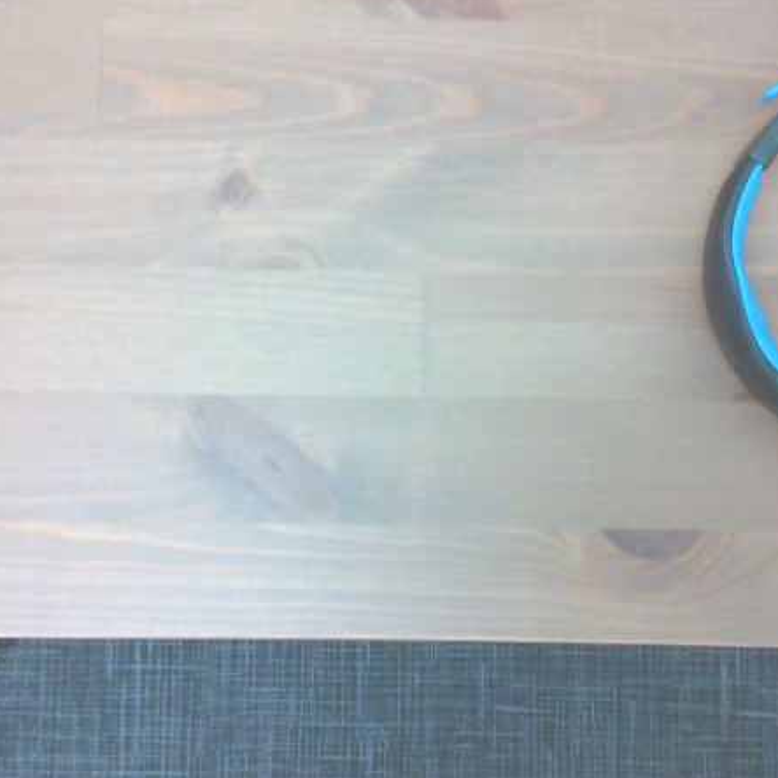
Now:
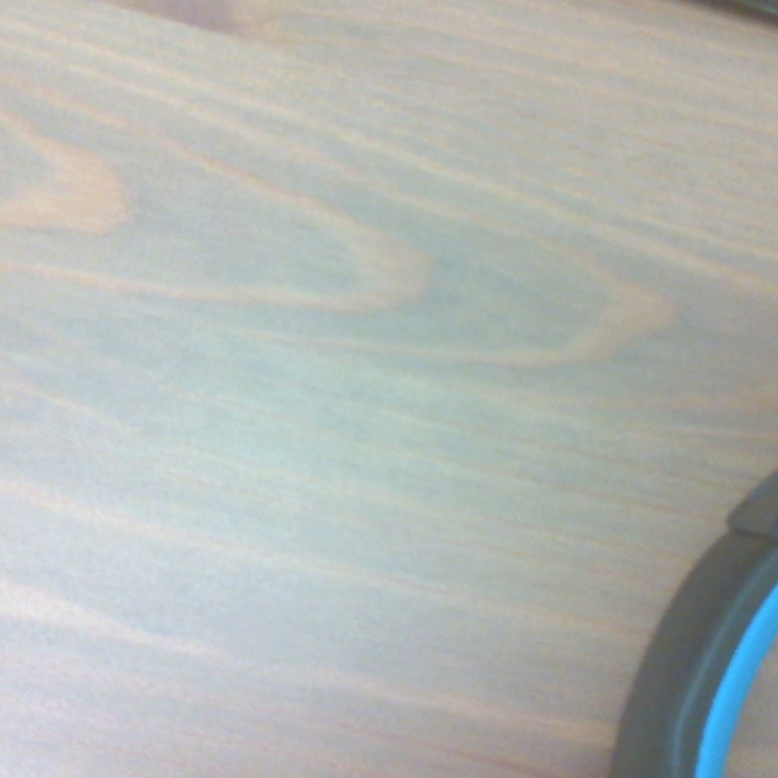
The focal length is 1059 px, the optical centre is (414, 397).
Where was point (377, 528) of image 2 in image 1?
[609, 210]
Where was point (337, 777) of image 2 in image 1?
[615, 307]
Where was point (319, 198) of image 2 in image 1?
[555, 80]
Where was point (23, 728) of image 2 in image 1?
[493, 313]
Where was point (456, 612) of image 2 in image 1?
[648, 235]
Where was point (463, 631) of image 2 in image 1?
[653, 242]
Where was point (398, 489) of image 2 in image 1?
[614, 192]
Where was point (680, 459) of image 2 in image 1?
[727, 154]
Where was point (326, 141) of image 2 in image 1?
[553, 55]
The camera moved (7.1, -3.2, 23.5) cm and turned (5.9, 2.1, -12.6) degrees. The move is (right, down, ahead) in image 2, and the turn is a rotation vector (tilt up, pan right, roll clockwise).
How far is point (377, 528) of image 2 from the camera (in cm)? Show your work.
Same point in image 1: (609, 210)
Lens distortion: small
With the camera's turn undone = (609, 210) rotated by (-5.9, -2.1, 12.6) degrees = (591, 363)
Parallax in x = 591 - 377 = 214 px
Pixels from centre = 591 - 414 = 177 px
Depth = (focal length * move right - pixels from centre * move ahead) / parallax = (1059 * 7.1 - 177 * 23.5) / 214 = (7518.9 - 4159.5) / 214 = 3359.4 / 214 = 15.7 cm
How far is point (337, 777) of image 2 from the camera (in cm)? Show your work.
Same point in image 1: (615, 307)
Lens distortion: small
With the camera's turn undone = (615, 307) rotated by (-5.9, -2.1, 12.6) degrees = (578, 457)
Parallax in y = 457 - 777 = -320 px
Pixels from centre = 457 - 397 = 60 px
Depth = (focal length * move down - pixels from centre * move ahead) / parallax = (1059 * (-3.2) - 60 * 23.5) / (-320) = (-3388.8 - 1410) / (-320) = -4798.8 / (-320) = 15.0 cm
